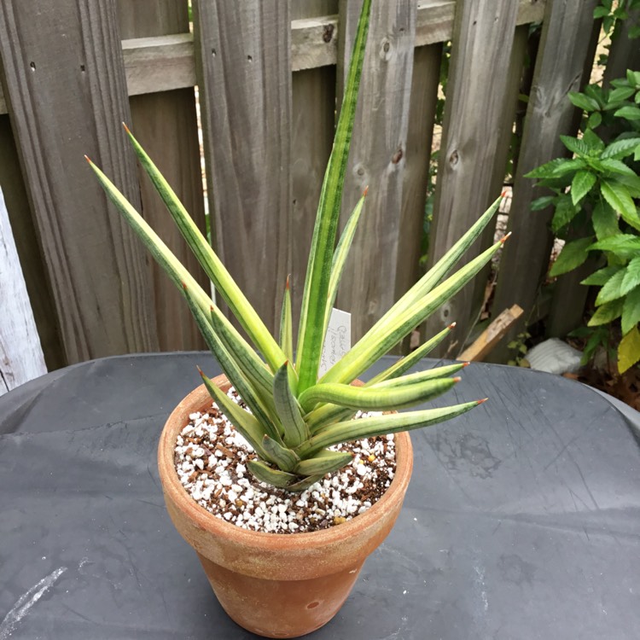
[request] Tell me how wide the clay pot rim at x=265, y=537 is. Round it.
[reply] roughly 0.13 meters
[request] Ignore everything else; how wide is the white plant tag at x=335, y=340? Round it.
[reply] roughly 0.02 meters
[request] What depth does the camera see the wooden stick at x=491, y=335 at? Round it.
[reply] roughly 1.21 meters
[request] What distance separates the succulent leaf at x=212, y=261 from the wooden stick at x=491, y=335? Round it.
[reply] roughly 0.70 meters
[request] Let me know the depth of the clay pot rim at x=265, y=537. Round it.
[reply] roughly 0.55 meters
